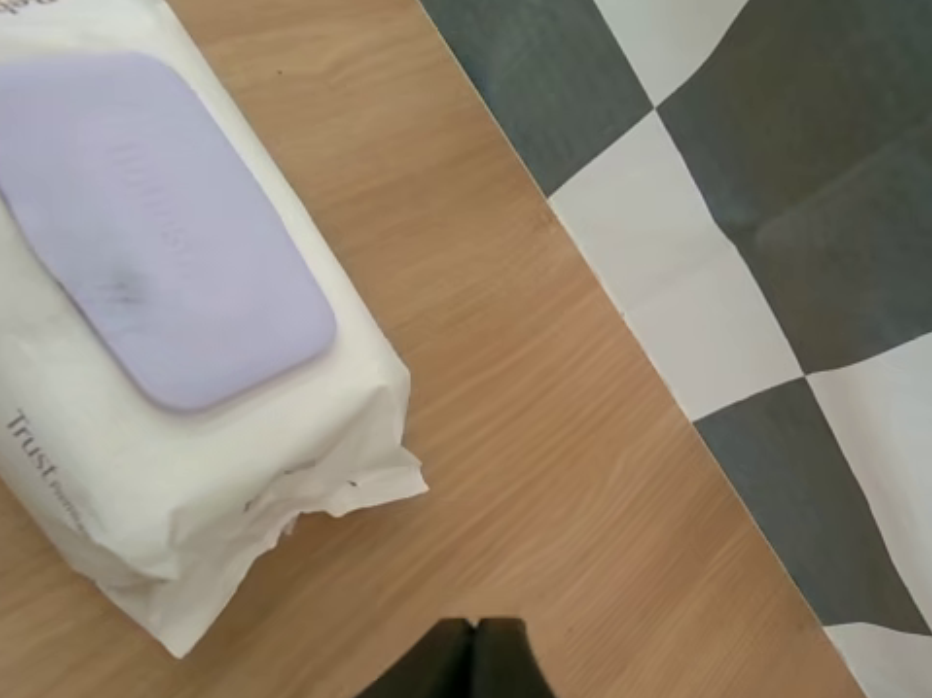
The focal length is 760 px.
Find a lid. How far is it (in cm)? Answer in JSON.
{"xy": [133, 218], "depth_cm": 21.4}
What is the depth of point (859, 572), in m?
0.42
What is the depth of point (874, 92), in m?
0.27
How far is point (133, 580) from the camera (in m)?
0.22
